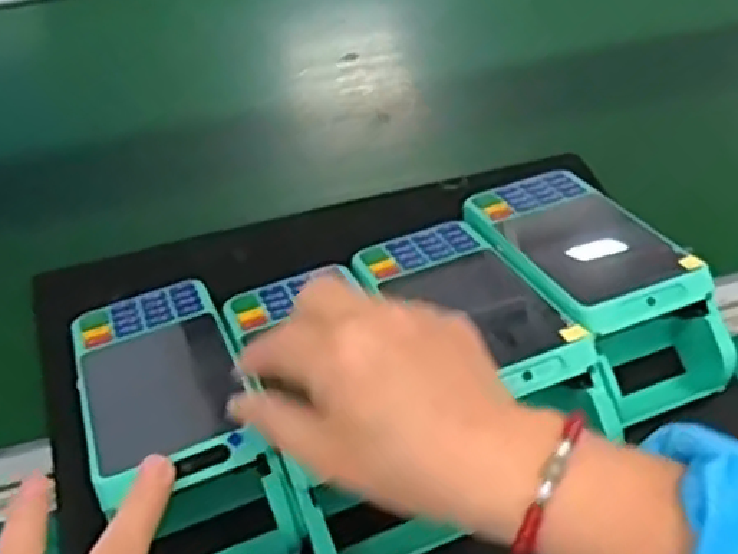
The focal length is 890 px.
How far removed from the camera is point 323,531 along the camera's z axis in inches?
15.06

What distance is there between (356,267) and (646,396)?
6.72 inches

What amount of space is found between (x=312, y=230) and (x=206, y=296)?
8.7cm

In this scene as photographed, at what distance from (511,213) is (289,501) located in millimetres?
219

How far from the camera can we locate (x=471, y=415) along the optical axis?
321 millimetres

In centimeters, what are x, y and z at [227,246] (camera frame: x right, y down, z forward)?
(-8.7, -1.9, 55.5)

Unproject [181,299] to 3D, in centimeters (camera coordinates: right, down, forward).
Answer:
(-10.1, 1.2, 48.9)

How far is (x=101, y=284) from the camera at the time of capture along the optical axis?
53.5 cm

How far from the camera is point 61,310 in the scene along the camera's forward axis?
1.713 feet

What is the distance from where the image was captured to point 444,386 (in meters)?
0.323

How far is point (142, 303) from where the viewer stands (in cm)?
49.1

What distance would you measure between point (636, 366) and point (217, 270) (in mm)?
248

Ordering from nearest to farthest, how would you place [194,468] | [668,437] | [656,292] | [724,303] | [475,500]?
[475,500], [668,437], [194,468], [656,292], [724,303]

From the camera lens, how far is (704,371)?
45.4 centimetres

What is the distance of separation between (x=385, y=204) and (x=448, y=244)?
0.072m

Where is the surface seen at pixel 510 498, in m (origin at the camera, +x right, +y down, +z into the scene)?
(0.049, 0.077, 0.308)

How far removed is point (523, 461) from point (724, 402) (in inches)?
7.79

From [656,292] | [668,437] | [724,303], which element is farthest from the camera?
[724,303]

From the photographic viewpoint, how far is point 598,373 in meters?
0.419

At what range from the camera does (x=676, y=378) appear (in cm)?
46.0

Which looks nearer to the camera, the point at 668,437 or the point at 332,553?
the point at 668,437

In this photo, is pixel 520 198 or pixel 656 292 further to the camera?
pixel 520 198

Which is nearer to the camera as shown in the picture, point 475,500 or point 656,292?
point 475,500
